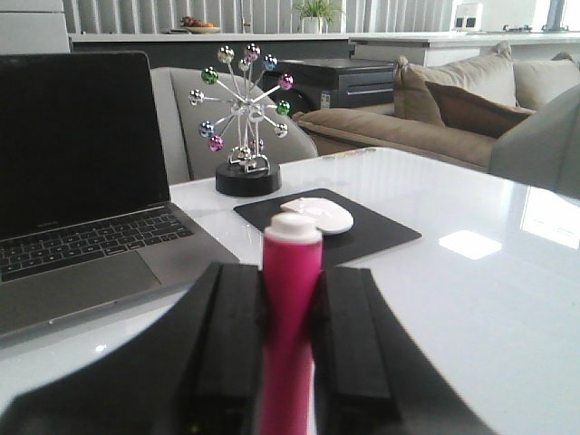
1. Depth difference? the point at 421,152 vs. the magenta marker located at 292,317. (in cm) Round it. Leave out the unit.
122
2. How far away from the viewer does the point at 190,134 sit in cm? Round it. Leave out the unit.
86
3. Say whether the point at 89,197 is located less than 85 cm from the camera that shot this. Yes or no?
yes
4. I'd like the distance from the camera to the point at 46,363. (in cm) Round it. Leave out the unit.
34
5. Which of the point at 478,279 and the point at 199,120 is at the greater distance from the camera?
point at 199,120
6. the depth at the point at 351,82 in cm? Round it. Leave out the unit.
188
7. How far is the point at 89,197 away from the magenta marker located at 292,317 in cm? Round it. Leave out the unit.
52
